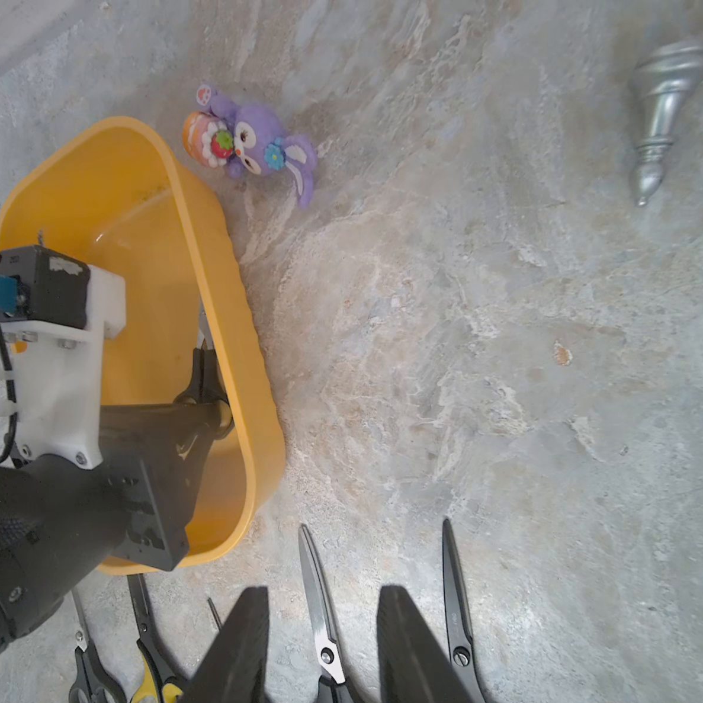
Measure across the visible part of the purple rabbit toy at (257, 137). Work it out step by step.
Real size ≈ 4.5 cm
Opposite edges: (240, 176), (270, 109)
Size in pixels = sqrt((270 - 240)^2 + (176 - 109)^2) = 73 px
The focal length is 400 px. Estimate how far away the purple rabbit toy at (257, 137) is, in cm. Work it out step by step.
Distance = focal length * real size / size in pixels = 400 * 4.5 / 73 = 24.7 cm
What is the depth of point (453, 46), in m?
0.222
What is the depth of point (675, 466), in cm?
20.0
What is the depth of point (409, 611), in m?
0.083
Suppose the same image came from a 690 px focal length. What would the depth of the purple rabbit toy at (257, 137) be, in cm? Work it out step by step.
Distance = focal length * real size / size in pixels = 690 * 4.5 / 73 = 42.5 cm
